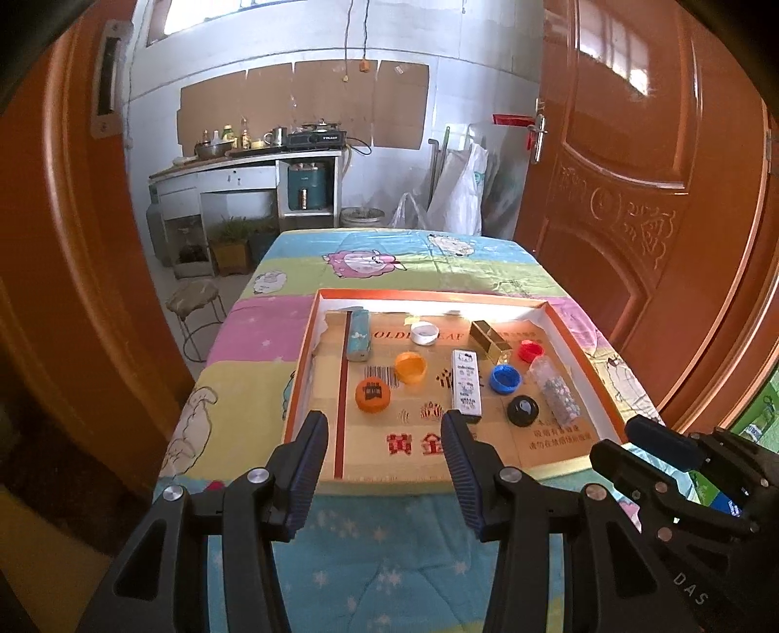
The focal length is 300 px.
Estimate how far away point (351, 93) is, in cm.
144.8
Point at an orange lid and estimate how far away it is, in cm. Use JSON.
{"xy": [371, 394], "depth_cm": 24.7}
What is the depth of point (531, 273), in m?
0.509
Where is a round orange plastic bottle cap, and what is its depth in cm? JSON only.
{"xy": [409, 365], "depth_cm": 27.8}
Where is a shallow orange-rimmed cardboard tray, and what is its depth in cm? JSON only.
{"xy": [390, 451], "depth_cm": 22.4}
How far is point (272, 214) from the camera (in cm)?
172.7
